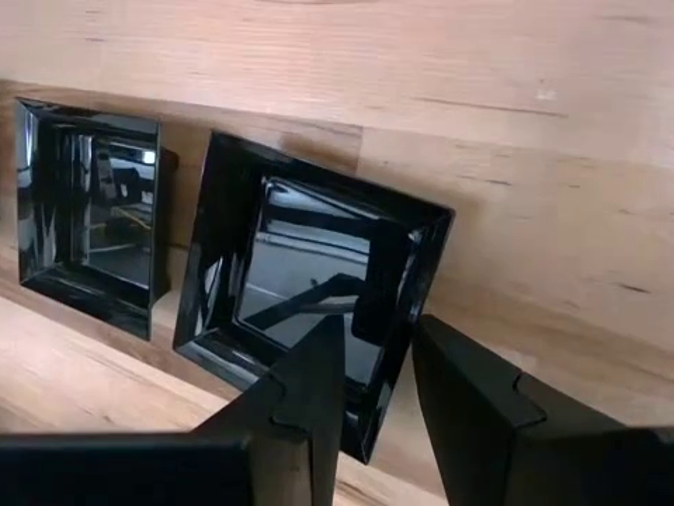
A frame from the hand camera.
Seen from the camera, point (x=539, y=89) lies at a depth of 0.091 meters.
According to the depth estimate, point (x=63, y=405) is 0.188 meters from the camera.
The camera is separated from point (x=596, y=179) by 0.089 meters.
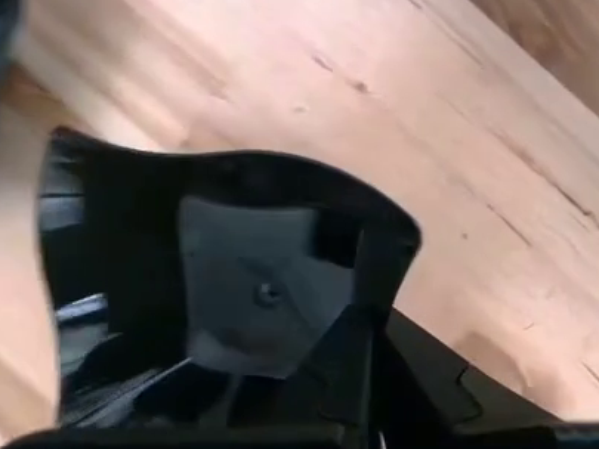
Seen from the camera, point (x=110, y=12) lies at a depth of 0.135 meters.
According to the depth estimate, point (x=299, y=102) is 0.126 meters from the camera.
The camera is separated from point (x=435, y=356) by 0.075 meters.
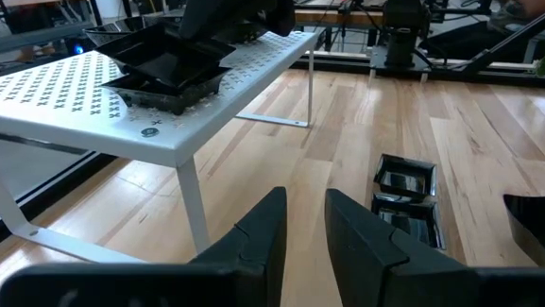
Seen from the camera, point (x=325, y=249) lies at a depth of 0.270 meters.
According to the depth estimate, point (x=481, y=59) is 0.606 meters from the camera.
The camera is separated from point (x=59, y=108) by 0.208 meters.
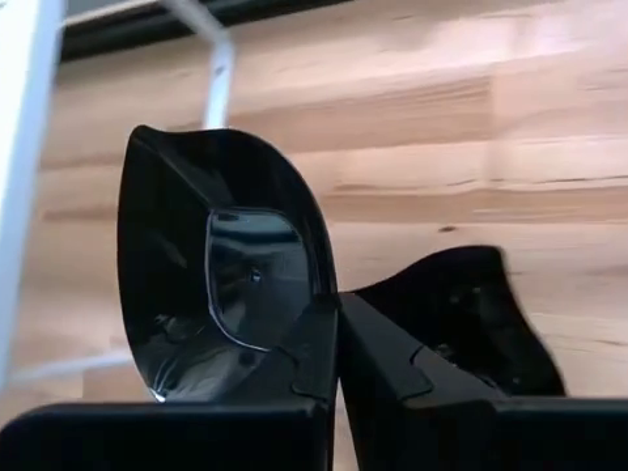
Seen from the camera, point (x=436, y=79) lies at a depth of 0.239 meters.
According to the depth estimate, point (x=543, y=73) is 0.218 meters from the camera.
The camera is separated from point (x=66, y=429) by 0.034 meters.
